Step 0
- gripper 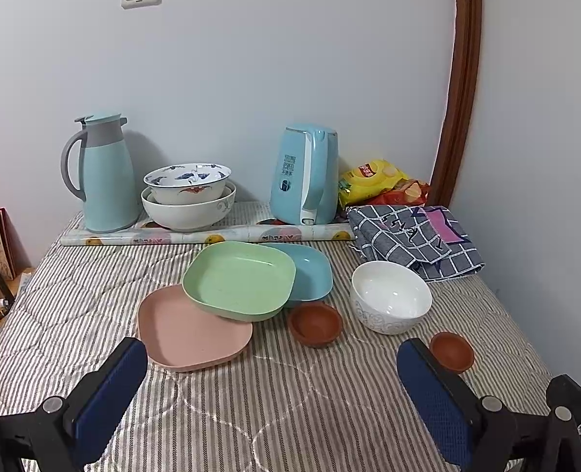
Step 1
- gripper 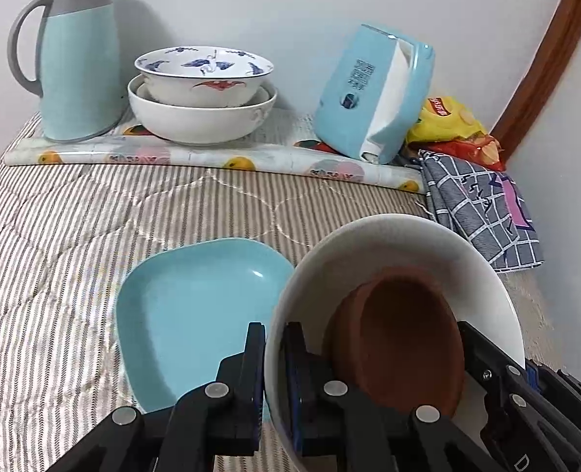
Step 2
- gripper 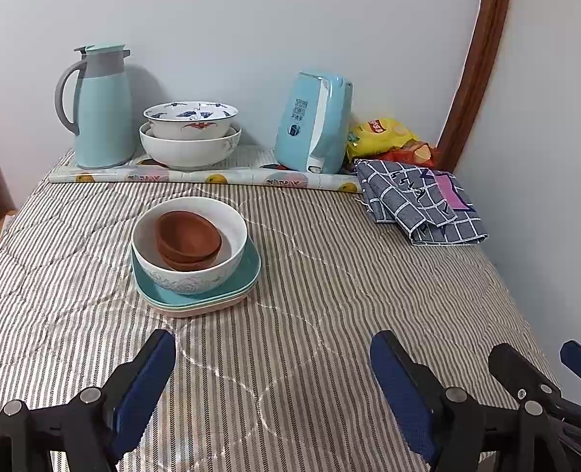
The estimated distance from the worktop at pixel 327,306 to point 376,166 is 13 inches.
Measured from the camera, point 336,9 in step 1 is 15 inches away.
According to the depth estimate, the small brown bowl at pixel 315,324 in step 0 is 16 inches from the camera.
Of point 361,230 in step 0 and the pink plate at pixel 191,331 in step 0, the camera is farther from point 361,230 in step 0.
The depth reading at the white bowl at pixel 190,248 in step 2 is 12 inches.
